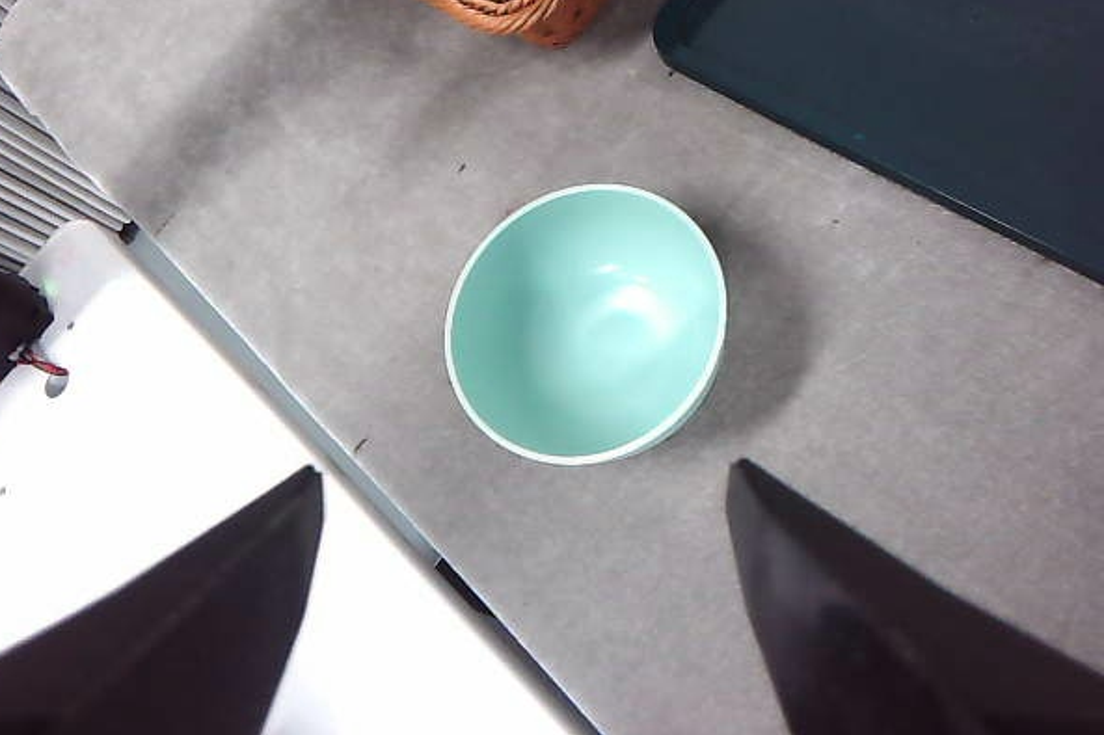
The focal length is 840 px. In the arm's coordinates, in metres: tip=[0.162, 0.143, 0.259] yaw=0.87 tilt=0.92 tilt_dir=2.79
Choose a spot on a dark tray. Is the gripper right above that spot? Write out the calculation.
Dark tray: at (900, 0)
Going straight down, the gripper lands at: (783, 631)
Gap right in the picture ≈ 0.092 m
Gap up in the picture ≈ 0.271 m
Picture right, in the arm's axes = (cos(yaw), sin(yaw)) = (cos(0.87), sin(0.87)) = (0.645, 0.764)
Picture up, in the arm's axes = (-sin(yaw), cos(yaw)) = (-0.764, 0.645)
Move = gap right × picture right + gap up × picture up = 0.092 × (0.645, 0.764) + 0.271 × (-0.764, 0.645) = (-0.148, 0.245) m
Target = tip + move = (0.162, 0.143) + (-0.148, 0.245) = (0.014, 0.388) m
Length of the move = √((-0.148)² + 0.245²) = 0.286 m
Lined up (within 0.02 m)? 0.286 ≥ 0.02, so no
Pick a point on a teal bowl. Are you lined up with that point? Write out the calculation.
Teal bowl: at (589, 307)
Going straight down, the gripper lands at: (783, 631)
Gap right in the picture ≈ -0.067 m
Gap up in the picture ≈ 0.141 m
Picture right, in the arm's axes = (cos(yaw), sin(yaw)) = (cos(0.87), sin(0.87)) = (0.645, 0.764)
Picture up, in the arm's axes = (-sin(yaw), cos(yaw)) = (-0.764, 0.645)
Move = gap right × picture right + gap up × picture up = -0.067 × (0.645, 0.764) + 0.141 × (-0.764, 0.645) = (-0.151, 0.040) m
Target = tip + move = (0.162, 0.143) + (-0.151, 0.040) = (0.011, 0.183) m
Length of the move = √((-0.151)² + 0.040²) = 0.156 m
Lined up (within 0.02 m)? 0.156 ≥ 0.02, so no
